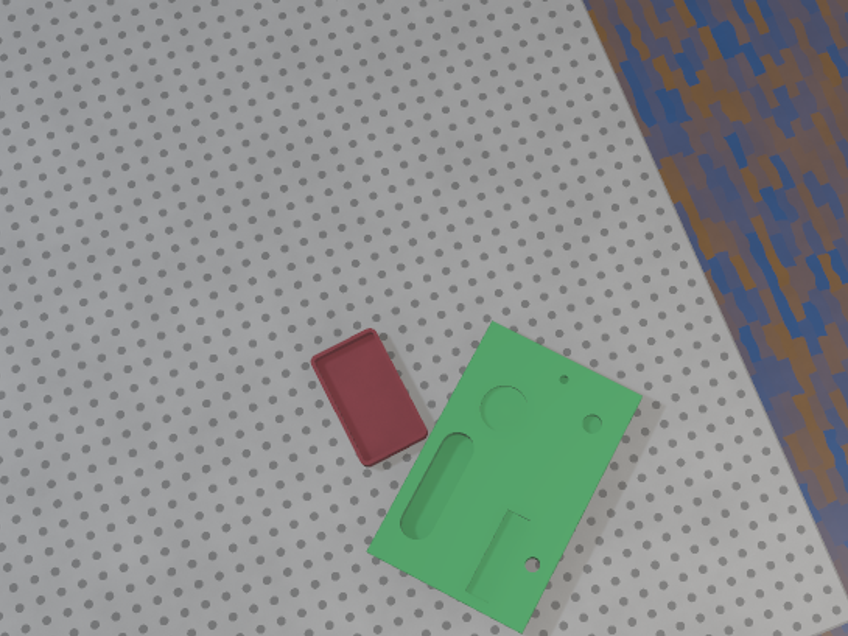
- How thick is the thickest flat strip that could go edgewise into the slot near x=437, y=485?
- 2.6 centimetres.
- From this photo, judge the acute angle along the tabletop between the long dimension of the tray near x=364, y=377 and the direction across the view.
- 63 degrees.
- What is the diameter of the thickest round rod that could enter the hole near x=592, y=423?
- 1.5 centimetres.
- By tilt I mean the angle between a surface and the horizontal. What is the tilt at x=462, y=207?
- 0 degrees.
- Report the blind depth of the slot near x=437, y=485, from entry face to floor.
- 1.2 centimetres.
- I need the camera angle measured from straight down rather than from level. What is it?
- 16 degrees.
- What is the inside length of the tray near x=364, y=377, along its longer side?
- 9.1 centimetres.
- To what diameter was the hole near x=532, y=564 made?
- 1.1 centimetres.
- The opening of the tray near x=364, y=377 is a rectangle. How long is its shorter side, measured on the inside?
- 5.0 centimetres.
